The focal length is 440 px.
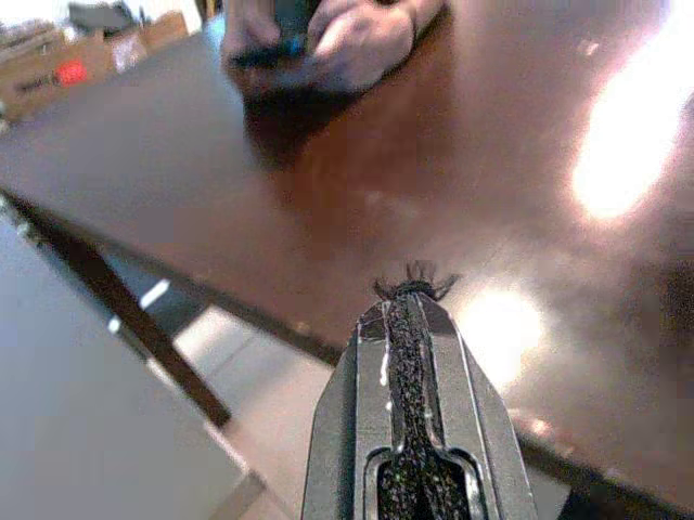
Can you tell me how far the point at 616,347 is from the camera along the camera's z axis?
19.9 centimetres

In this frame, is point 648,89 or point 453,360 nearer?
point 453,360

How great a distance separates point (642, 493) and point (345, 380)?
0.15 meters

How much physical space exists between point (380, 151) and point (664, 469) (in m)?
0.28

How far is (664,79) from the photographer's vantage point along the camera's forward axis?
0.36 metres

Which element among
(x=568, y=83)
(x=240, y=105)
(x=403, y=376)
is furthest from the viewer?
(x=240, y=105)

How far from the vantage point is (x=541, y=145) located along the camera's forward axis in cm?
32.7

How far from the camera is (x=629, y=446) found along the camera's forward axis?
16.7 centimetres

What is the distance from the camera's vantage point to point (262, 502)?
0.85m

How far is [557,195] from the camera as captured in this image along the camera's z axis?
283 mm

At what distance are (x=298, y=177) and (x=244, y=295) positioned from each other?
0.410 ft

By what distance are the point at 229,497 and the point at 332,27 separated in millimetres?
769

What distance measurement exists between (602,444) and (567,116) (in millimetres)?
269

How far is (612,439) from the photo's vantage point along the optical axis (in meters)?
0.17

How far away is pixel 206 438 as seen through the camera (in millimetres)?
694

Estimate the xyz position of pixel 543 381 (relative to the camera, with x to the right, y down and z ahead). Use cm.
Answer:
(8.7, 5.5, 19.5)

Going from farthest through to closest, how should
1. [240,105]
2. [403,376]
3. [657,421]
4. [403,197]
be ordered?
[240,105] > [403,197] > [657,421] > [403,376]

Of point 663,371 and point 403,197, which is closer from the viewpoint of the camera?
point 663,371

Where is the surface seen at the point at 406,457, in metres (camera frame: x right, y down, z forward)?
(0.008, 0.030, 0.065)

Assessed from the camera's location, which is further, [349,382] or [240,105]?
[240,105]

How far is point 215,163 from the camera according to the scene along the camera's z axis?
0.40 metres

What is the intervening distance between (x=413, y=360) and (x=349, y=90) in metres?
0.41

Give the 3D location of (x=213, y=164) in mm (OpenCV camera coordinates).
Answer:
(-122, -85, 394)
